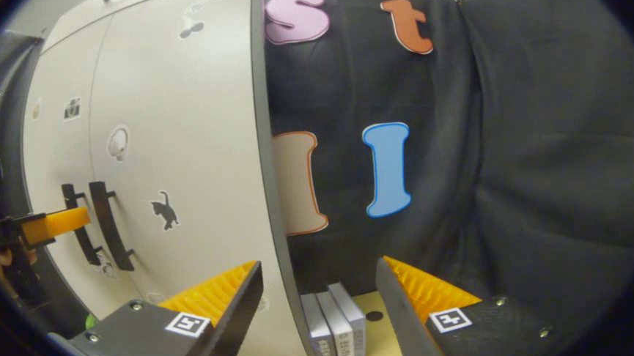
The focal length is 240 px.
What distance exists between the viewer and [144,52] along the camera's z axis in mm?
207

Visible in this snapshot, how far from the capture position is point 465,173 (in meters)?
0.649

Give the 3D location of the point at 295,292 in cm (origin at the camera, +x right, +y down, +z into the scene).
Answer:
(-3.1, 18.4, 29.4)

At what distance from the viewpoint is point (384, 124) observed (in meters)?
0.581

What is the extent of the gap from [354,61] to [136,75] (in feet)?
1.659

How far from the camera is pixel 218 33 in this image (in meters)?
0.224

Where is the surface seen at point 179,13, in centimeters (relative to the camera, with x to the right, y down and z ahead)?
(-19.6, -25.9, 20.8)

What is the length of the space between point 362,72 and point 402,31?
23.5 centimetres

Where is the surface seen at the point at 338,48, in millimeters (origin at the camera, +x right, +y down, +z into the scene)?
(58, -380, 523)

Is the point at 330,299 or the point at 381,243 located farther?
the point at 381,243

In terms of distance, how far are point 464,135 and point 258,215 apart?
654 mm

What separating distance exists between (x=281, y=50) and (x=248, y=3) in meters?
0.289

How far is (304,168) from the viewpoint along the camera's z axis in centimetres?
56.5

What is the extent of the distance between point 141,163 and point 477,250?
38.07 inches

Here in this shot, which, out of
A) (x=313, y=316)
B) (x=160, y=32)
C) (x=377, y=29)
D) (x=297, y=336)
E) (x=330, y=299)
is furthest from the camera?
(x=377, y=29)

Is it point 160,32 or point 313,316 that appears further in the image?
point 313,316

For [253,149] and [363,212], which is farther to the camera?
[363,212]

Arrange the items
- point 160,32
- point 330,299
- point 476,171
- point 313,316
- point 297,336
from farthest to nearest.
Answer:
point 476,171 → point 330,299 → point 313,316 → point 297,336 → point 160,32

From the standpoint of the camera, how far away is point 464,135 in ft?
2.005

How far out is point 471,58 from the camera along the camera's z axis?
0.587 meters

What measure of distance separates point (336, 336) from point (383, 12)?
93.0 cm

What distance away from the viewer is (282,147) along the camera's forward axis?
545mm

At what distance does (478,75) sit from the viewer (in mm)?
597
